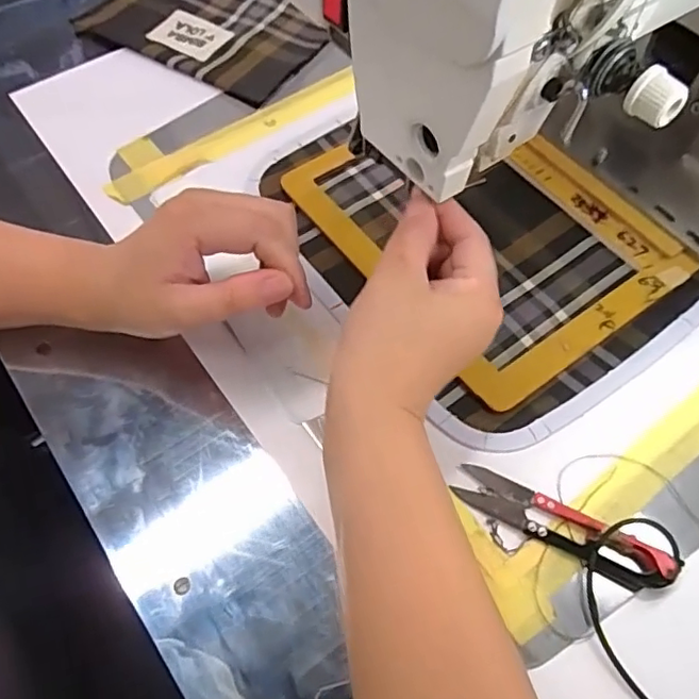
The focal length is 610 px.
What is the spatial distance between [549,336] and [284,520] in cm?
18.1

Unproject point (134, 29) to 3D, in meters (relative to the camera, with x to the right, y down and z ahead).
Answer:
(-0.165, -0.246, 0.476)

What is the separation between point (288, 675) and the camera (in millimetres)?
271

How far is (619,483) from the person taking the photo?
311 millimetres

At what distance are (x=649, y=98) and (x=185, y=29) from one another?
379 millimetres

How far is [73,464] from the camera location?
1.029 feet

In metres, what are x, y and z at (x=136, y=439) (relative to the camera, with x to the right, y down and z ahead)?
(-0.112, 0.048, 0.324)

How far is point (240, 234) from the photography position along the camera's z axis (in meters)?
0.28

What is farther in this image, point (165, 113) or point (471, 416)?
point (165, 113)

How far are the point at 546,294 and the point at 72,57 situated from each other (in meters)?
0.40

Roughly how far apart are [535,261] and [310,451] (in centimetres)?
18.6

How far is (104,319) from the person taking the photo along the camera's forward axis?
31.8cm

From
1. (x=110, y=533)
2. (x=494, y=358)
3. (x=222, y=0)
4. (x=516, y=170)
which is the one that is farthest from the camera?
(x=222, y=0)

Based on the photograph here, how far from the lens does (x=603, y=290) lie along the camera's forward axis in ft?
1.22

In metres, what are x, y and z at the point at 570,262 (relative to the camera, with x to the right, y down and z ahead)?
(0.138, -0.054, 0.384)

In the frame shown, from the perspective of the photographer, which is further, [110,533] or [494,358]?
[494,358]

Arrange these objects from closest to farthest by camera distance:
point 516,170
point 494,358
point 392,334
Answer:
point 392,334, point 494,358, point 516,170

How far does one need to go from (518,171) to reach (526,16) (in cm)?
21.7

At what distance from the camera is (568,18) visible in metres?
0.23

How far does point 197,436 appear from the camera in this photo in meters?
0.33

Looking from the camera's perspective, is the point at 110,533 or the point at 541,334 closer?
the point at 110,533

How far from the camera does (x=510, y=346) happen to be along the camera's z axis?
352 millimetres

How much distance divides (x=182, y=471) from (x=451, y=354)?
0.497 ft
